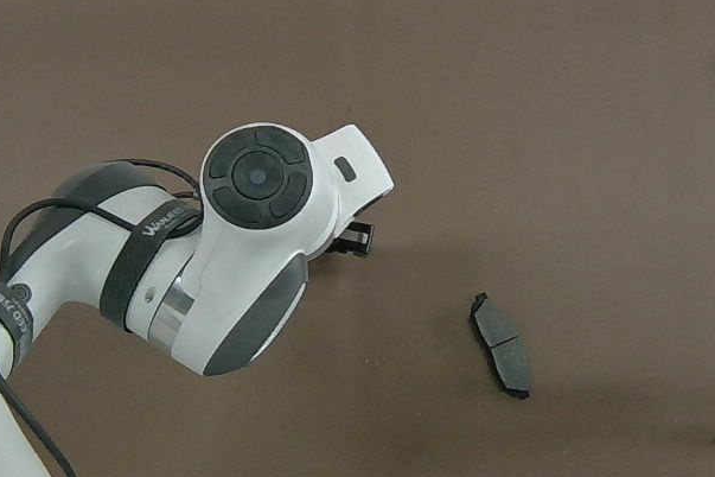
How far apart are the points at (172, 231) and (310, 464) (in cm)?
38.8
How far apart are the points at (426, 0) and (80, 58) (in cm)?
39.5
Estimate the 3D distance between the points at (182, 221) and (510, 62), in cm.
50.3
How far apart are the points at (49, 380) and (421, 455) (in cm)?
40.1
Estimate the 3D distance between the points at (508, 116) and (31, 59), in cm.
53.3
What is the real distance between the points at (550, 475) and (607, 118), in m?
0.393
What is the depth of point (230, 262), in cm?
52.7
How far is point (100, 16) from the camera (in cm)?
92.2
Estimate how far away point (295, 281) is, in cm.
56.4
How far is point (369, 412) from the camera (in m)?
0.856
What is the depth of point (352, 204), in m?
0.659
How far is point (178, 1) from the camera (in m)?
0.923
